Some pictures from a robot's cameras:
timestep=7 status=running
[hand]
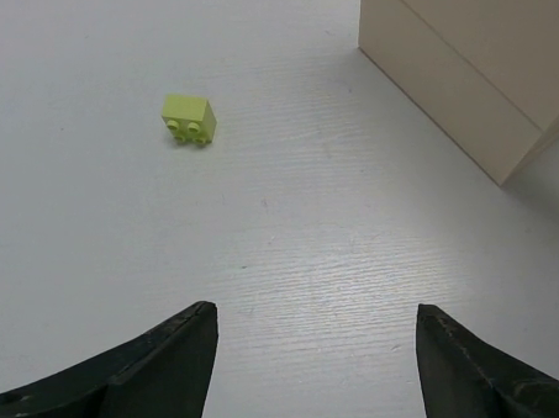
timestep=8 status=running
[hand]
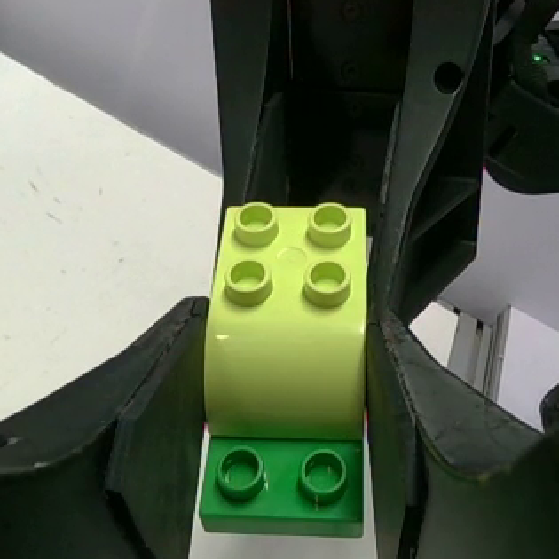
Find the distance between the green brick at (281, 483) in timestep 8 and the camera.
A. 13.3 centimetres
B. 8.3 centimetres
A
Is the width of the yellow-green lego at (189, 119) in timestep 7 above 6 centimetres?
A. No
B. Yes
A
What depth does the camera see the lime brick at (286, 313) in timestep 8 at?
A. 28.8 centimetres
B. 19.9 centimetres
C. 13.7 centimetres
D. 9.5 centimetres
C
